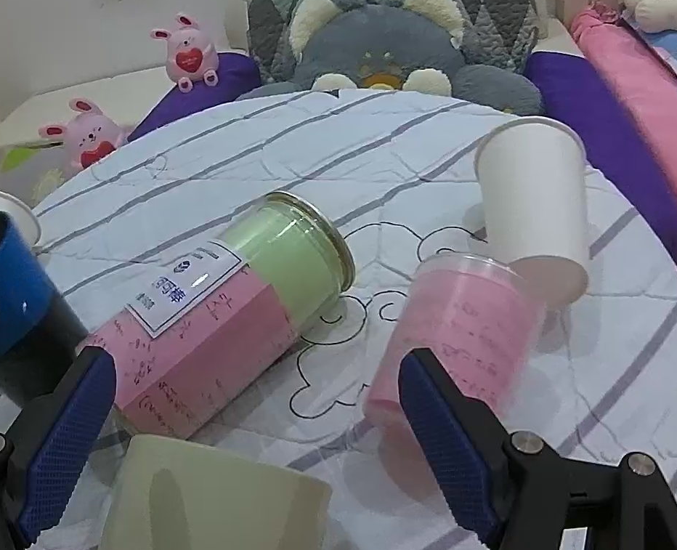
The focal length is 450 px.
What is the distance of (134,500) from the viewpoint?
0.12 m

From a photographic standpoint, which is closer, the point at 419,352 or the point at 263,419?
the point at 419,352

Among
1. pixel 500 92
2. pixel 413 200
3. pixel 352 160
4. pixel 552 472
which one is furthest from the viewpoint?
pixel 500 92

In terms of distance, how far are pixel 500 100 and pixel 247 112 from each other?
0.49 metres

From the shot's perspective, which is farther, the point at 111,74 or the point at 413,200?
the point at 111,74

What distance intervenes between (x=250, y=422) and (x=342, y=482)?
55 mm

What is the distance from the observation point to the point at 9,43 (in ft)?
4.07

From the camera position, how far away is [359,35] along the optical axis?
78.3cm

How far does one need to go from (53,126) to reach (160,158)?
0.32 m

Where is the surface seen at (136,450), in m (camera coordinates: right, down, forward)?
(-0.066, 0.061, 0.134)

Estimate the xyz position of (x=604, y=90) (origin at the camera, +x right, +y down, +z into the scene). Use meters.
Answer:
(0.496, -0.308, 0.654)

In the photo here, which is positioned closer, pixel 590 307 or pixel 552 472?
pixel 552 472

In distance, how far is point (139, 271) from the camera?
0.29m

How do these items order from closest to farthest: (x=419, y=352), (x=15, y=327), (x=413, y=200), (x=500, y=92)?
(x=419, y=352), (x=15, y=327), (x=413, y=200), (x=500, y=92)

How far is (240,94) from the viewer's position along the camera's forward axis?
0.88 m

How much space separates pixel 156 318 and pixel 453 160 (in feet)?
0.80

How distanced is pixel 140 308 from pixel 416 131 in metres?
0.27

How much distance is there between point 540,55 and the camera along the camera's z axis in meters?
0.76

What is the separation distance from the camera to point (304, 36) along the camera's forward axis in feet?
2.74

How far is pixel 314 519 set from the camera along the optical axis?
0.14 metres

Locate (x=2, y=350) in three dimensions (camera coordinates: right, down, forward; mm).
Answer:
(-152, 39, 163)

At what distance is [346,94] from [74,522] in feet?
1.37

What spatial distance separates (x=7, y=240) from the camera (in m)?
0.16
